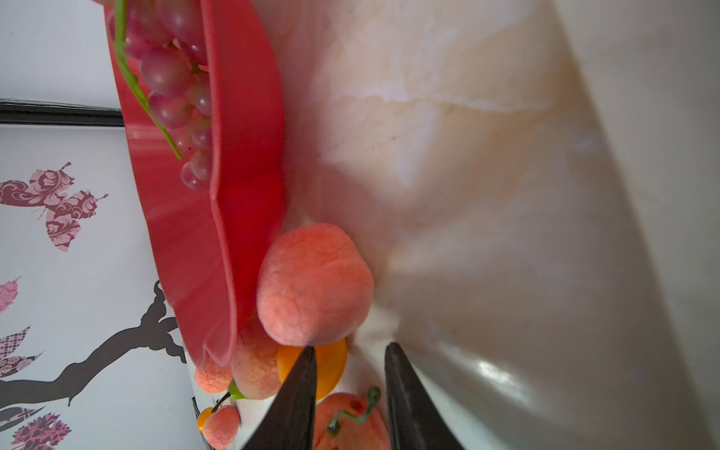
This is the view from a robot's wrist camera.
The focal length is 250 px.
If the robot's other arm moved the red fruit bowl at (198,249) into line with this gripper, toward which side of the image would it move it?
Right.
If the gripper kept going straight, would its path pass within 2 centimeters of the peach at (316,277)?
No.
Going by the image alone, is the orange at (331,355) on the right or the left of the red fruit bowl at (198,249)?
Right.
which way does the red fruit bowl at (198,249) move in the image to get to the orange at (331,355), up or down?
Down.
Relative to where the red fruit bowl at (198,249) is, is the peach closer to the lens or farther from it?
Closer.
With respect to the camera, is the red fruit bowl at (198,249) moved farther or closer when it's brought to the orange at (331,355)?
Closer.
